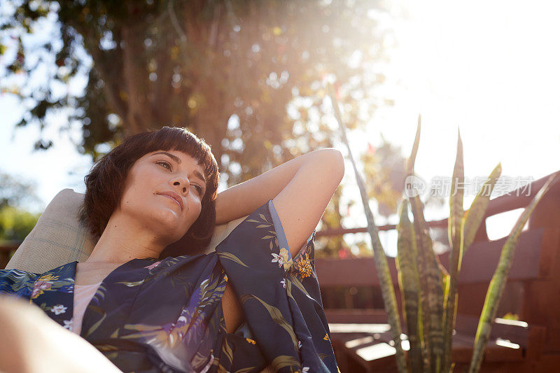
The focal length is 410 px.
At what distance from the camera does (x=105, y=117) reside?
6168 millimetres

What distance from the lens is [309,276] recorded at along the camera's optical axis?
148cm

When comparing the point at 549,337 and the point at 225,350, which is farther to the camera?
the point at 549,337

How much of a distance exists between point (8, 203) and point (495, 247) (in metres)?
41.2

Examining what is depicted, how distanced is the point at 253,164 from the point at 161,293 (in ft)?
12.7

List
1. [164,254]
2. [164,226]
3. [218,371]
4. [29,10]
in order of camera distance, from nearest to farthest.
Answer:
[218,371], [164,226], [164,254], [29,10]

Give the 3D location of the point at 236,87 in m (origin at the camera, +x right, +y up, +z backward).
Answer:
(-0.48, 1.08, -4.47)

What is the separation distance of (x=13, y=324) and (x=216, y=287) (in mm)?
790

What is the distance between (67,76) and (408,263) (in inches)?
226

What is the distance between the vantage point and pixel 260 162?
505cm

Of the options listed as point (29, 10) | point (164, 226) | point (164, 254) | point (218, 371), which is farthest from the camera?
point (29, 10)

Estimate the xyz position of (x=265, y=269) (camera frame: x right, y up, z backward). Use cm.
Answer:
(-5, -27, -132)

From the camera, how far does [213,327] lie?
122 centimetres

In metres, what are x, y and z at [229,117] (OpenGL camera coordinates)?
(-0.60, 0.81, -4.86)

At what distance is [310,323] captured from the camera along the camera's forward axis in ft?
4.37

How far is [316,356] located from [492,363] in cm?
116

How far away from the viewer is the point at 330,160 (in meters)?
1.59

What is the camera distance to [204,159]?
1740 millimetres

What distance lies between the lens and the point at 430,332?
5.08 ft

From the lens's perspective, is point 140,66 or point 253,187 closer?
point 253,187

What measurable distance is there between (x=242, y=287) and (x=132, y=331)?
34cm

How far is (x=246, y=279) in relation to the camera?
1281 mm

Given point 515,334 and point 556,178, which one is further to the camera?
point 515,334
